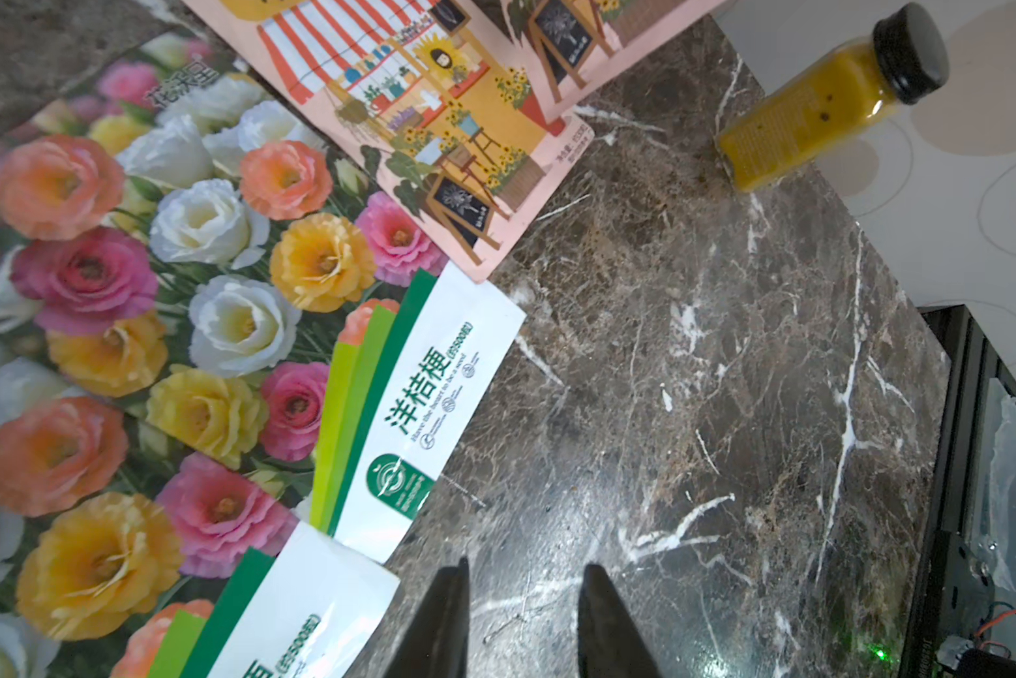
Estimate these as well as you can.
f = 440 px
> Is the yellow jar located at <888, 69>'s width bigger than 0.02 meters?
Yes
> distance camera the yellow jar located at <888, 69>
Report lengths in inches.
8.4 inches
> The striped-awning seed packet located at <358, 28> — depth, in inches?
7.8 inches
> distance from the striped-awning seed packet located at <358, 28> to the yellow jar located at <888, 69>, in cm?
25.4 centimeters
